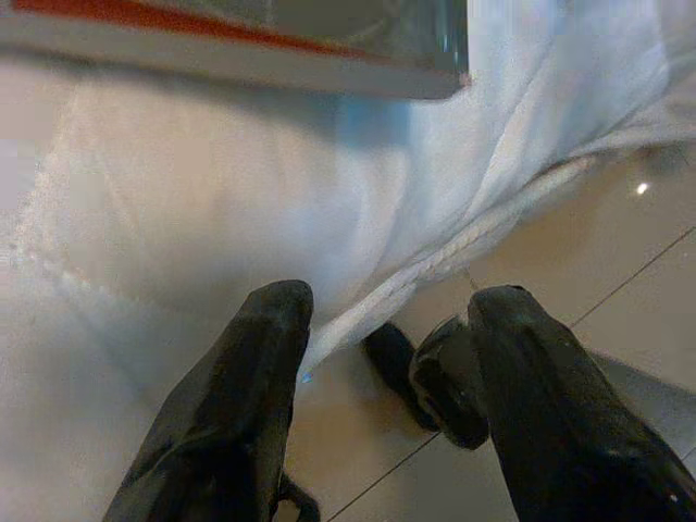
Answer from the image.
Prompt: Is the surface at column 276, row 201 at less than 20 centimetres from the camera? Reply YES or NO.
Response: YES

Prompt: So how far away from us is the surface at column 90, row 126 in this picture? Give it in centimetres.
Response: Roughly 9 centimetres

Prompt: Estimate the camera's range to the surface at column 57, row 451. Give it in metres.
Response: Roughly 0.10 metres

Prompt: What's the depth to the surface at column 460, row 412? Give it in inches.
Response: Roughly 13 inches

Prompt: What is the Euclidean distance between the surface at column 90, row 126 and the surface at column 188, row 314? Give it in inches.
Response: Roughly 2 inches

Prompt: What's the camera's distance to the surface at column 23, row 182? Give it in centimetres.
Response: Roughly 9 centimetres

